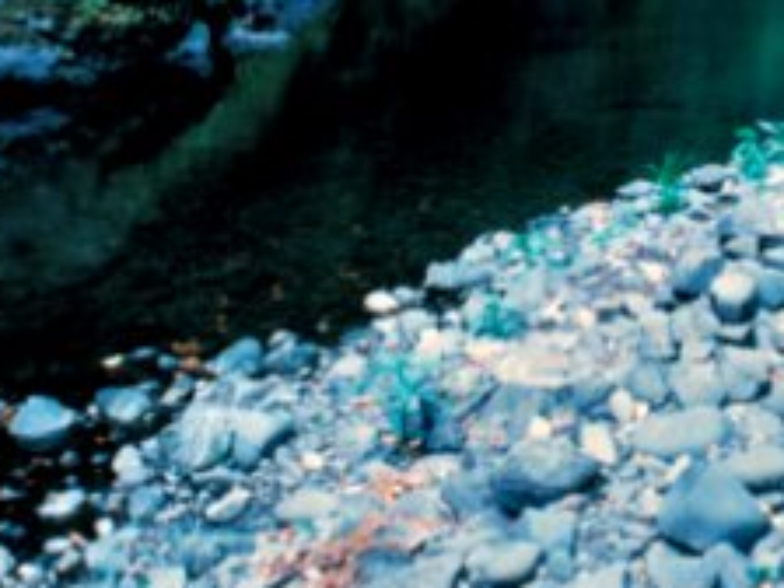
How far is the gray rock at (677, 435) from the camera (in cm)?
323.2
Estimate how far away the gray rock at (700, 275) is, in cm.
418.0
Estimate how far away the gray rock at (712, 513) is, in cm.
274.0
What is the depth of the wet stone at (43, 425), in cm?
408.4
